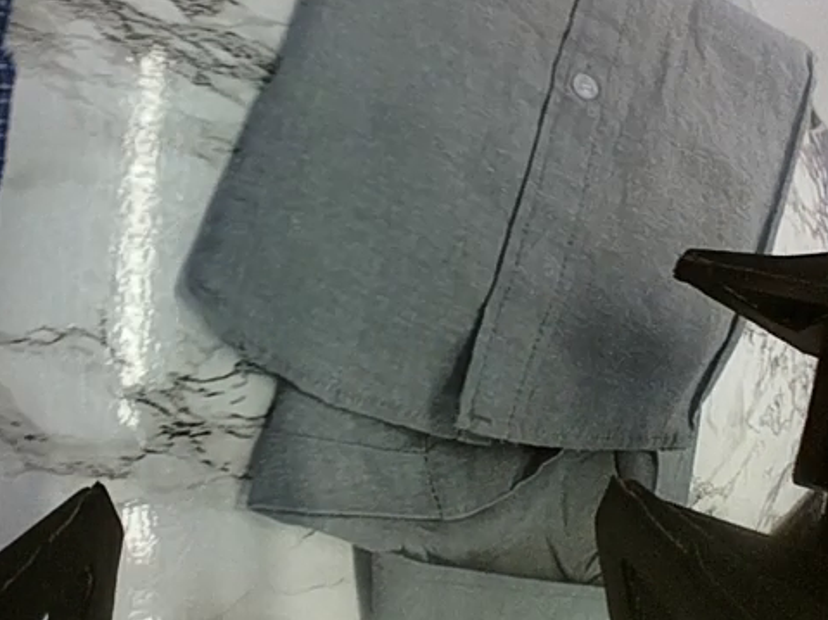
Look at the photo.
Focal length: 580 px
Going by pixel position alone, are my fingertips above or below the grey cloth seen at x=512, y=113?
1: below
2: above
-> 1: below
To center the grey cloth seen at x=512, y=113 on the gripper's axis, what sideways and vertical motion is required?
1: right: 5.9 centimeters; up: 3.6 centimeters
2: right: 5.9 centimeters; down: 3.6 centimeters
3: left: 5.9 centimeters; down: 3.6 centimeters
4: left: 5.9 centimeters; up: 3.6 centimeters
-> 1: right: 5.9 centimeters; up: 3.6 centimeters
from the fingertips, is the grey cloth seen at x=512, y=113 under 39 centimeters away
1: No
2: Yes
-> 2: Yes
